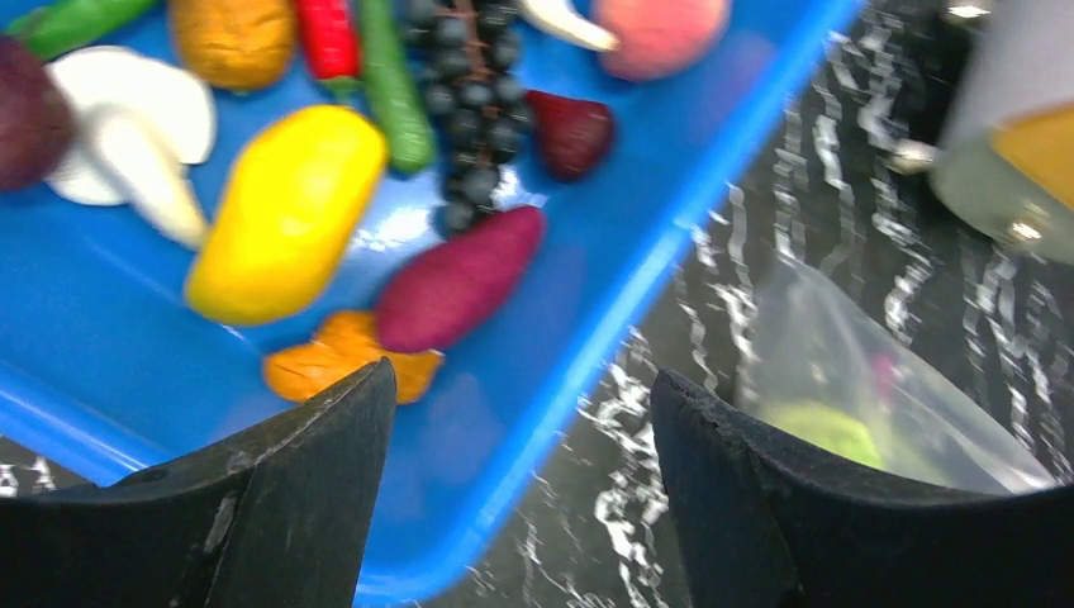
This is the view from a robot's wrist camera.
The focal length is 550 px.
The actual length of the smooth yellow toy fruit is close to 0.116 m.
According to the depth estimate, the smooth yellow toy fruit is 0.251 m from the camera.
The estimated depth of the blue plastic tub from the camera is 0.197 m.
